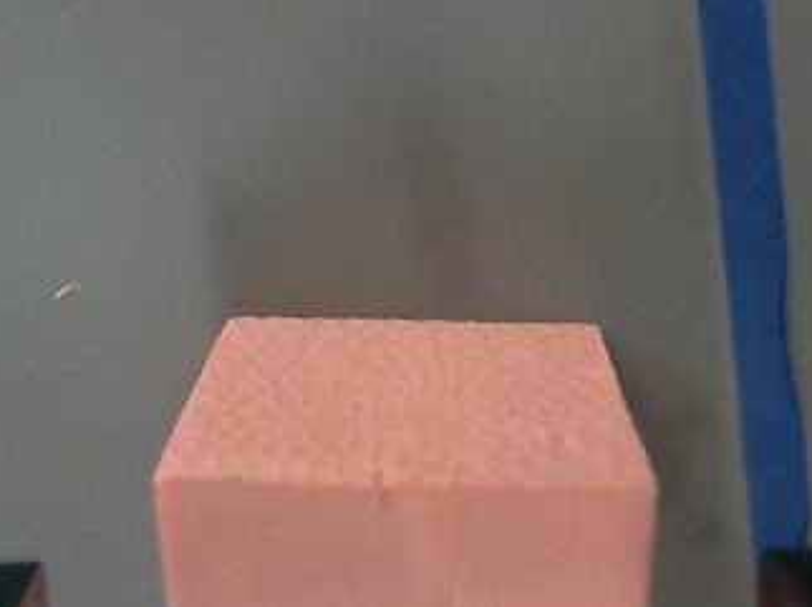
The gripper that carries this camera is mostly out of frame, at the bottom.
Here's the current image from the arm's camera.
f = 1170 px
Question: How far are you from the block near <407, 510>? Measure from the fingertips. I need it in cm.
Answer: 3.6cm.

